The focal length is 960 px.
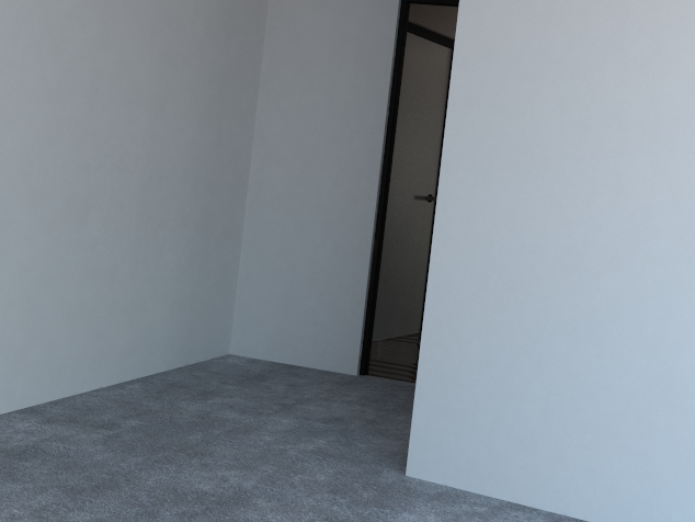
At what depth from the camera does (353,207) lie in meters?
5.27

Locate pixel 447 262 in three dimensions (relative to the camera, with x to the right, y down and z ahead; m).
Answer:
(0.36, 0.01, 3.51)

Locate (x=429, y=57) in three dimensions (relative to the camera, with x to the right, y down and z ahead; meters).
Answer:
(0.55, -1.38, 6.48)

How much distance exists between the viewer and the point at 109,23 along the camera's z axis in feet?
14.0

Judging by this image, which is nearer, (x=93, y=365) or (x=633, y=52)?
(x=633, y=52)

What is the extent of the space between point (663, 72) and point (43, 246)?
8.32ft

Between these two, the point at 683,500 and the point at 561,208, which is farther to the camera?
the point at 561,208

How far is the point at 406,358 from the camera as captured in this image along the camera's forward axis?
5.94m

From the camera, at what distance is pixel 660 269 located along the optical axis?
3.08 m

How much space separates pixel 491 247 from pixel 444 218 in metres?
0.22

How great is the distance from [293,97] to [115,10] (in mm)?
1306

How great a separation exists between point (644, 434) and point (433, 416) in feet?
2.58

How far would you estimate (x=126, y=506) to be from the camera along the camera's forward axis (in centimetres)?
314

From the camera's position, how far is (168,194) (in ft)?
15.9

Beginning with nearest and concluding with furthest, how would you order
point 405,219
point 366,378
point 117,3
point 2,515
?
point 2,515, point 117,3, point 366,378, point 405,219

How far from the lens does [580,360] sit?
3.24 m

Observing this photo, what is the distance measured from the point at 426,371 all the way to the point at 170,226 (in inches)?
72.7

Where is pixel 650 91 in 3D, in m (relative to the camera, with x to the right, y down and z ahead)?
(1.00, -0.56, 3.09)

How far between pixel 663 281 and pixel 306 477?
1.43 m

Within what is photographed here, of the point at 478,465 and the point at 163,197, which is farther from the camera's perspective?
the point at 163,197

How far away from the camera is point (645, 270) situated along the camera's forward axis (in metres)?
3.11

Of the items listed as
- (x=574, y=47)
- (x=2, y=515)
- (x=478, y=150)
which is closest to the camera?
(x=2, y=515)

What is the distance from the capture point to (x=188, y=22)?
4.77 m
